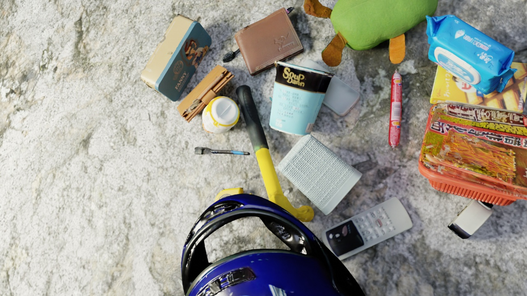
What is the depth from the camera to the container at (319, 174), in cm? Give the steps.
Edges: (290, 149), (345, 195)
Actual size parallel to the image plane ~ 12.2 cm
Size in the image = sqrt((345 - 290)**2 + (195 - 149)**2) = 72 px
Focal length ~ 380 px
Depth = focal length * actual size / size in the image = 380 * 12.2 / 72 = 64.4 cm
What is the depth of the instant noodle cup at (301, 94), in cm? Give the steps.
Edges: (305, 67), (290, 134)
Actual size parallel to the image plane ~ 12.5 cm
Size in the image = sqrt((305 - 290)**2 + (134 - 67)**2) = 69 px
Depth = focal length * actual size / size in the image = 380 * 12.5 / 69 = 68.8 cm
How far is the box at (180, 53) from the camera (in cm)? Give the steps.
Edges: (197, 22), (156, 90)
Actual size parallel to the image plane ~ 17.3 cm
Size in the image = sqrt((197 - 156)**2 + (90 - 22)**2) = 79 px
Depth = focal length * actual size / size in the image = 380 * 17.3 / 79 = 83.2 cm
